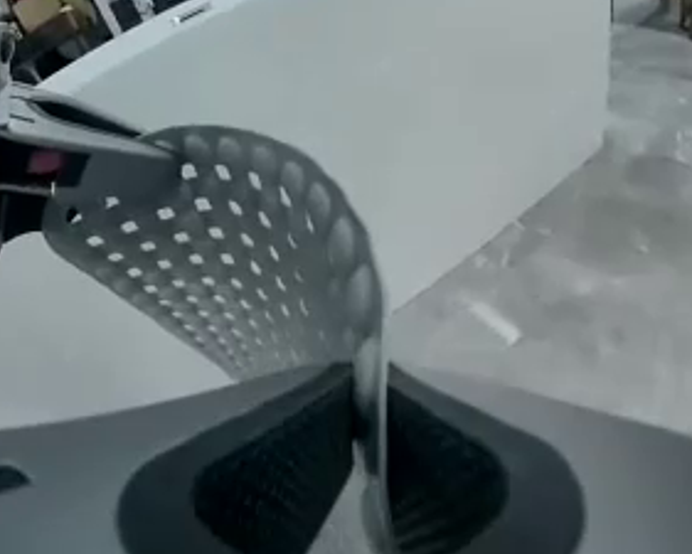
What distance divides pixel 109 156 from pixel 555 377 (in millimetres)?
620

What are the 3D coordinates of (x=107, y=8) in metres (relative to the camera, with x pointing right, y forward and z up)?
(-1.964, 2.147, 2.002)

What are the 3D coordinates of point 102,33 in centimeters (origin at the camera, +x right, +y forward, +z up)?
(-196.9, 219.2, 178.7)

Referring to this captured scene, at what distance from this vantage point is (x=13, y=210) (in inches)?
6.38

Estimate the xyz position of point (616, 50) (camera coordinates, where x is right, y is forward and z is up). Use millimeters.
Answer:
(990, 976, 757)

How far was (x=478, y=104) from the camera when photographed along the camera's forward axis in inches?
19.39

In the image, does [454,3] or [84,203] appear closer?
[84,203]

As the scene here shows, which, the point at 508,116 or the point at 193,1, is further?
the point at 193,1

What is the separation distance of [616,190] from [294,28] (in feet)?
2.440

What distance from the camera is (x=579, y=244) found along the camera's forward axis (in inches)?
25.49

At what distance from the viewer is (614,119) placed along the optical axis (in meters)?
0.795

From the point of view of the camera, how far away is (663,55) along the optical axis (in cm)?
87.4

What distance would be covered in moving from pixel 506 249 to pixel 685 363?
37.4cm

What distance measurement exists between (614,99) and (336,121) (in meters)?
0.952

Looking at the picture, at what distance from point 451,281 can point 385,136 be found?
35.2cm

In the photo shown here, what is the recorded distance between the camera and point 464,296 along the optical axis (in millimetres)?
678

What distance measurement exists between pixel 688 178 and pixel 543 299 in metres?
0.467

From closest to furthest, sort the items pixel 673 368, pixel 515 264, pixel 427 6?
pixel 427 6
pixel 673 368
pixel 515 264

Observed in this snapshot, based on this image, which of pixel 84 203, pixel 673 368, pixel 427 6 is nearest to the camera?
pixel 84 203

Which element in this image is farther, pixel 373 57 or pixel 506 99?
pixel 506 99

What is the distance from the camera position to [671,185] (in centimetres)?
63.0

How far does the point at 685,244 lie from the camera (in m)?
0.555

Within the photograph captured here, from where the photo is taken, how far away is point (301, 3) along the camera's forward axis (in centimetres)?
29.8
